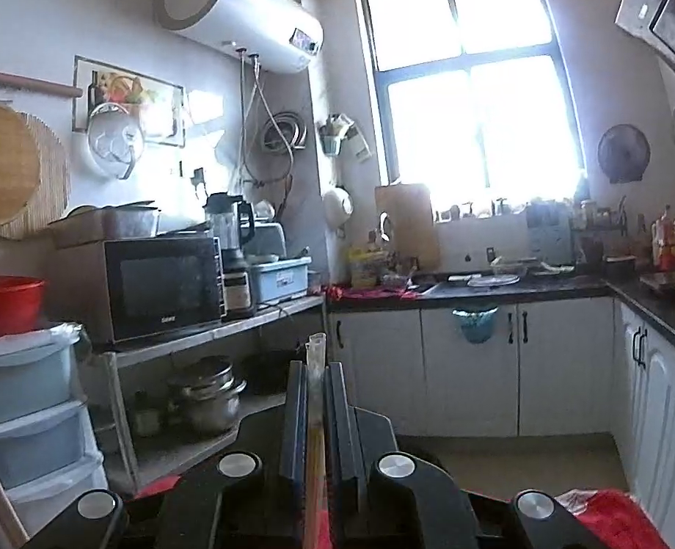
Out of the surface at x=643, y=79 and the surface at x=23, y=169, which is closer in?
Between the surface at x=643, y=79 and the surface at x=23, y=169, the one more in the foreground is the surface at x=23, y=169.
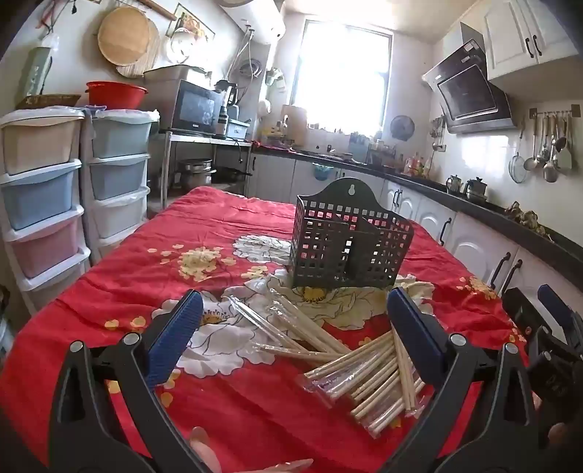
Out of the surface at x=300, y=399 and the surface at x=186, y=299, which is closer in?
Between the surface at x=300, y=399 and the surface at x=186, y=299, the one more in the foreground is the surface at x=186, y=299.
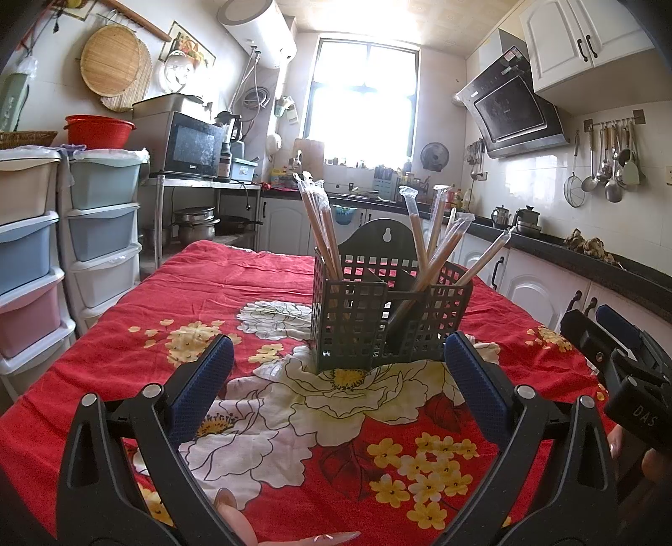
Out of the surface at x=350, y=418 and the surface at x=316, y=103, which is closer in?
Between the surface at x=350, y=418 and the surface at x=316, y=103, the one more in the foreground is the surface at x=350, y=418.
